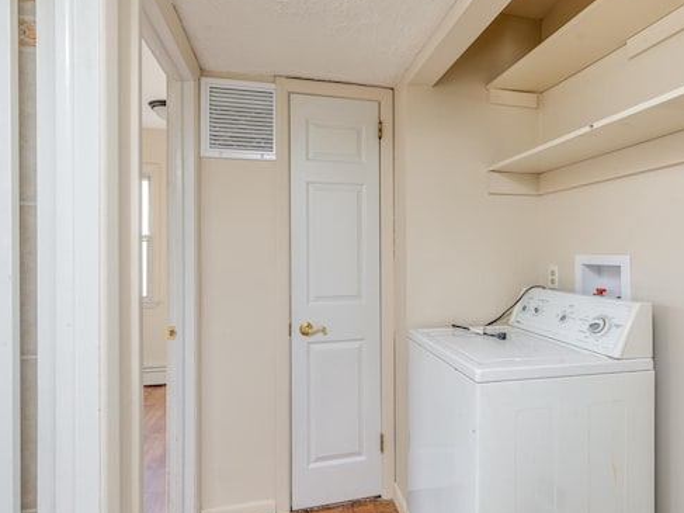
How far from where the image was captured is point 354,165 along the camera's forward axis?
6.79ft

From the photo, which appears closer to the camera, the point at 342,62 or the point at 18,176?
the point at 18,176

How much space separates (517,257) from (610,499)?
1070 millimetres

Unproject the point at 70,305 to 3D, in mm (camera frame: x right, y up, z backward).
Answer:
(-547, -100, -848)

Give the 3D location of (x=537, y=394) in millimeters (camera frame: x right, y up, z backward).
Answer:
(607, -426, -1144)

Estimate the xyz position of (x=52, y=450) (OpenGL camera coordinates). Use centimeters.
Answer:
(-59, -40, -86)

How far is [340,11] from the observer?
1.44 metres

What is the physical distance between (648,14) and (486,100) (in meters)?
0.74

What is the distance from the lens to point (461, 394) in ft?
4.08

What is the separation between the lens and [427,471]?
5.07 ft

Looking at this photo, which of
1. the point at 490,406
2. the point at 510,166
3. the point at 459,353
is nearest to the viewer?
the point at 490,406

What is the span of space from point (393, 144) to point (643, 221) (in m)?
1.21

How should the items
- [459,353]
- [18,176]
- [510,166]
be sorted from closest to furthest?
[18,176], [459,353], [510,166]

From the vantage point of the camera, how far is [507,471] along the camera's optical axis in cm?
114

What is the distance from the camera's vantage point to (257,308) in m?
2.00

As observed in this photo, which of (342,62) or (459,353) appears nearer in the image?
(459,353)

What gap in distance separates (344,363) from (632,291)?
4.41ft

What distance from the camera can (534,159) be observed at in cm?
161

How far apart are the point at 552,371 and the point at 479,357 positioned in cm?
23

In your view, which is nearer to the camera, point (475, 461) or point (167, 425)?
point (475, 461)

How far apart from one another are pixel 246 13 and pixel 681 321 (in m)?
1.88

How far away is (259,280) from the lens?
201 cm

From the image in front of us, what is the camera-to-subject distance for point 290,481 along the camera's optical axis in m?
2.00
